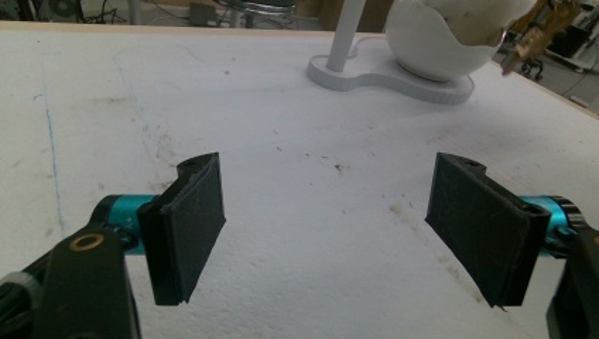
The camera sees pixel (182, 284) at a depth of 7 centimeters.
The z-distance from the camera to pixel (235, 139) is 23 centimeters.
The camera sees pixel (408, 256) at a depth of 19 centimeters.
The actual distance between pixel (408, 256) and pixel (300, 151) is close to 11 centimeters.
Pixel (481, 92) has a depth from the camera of 44 centimeters.
